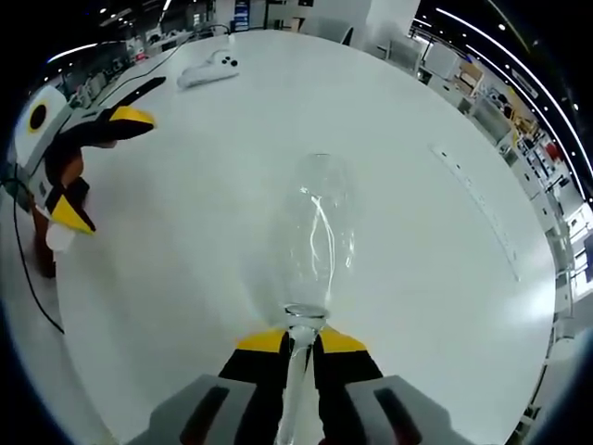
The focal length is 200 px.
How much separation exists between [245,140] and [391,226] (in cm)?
18.9

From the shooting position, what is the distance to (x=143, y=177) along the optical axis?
0.555 ft

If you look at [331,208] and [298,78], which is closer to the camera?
[331,208]

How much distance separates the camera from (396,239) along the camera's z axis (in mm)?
175

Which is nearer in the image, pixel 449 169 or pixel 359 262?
pixel 359 262

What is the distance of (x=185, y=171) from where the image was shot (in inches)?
7.01

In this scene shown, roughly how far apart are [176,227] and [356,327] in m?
0.174

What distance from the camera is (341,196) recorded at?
187 mm

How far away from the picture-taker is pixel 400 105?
1.115 ft

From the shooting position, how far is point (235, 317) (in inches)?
5.11

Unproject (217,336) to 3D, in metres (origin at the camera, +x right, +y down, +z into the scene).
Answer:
(-0.060, 0.074, 0.122)

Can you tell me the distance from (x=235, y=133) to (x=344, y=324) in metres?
0.236

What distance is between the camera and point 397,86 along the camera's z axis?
1.376 ft

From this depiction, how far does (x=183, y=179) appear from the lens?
0.174 meters

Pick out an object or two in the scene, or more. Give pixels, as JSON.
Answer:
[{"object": "power strip", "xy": [209, 69]}]

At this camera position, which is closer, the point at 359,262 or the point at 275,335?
the point at 275,335

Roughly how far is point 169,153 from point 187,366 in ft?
0.754

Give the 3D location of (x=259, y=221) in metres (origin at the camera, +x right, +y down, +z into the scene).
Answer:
(-0.033, -0.012, 0.164)
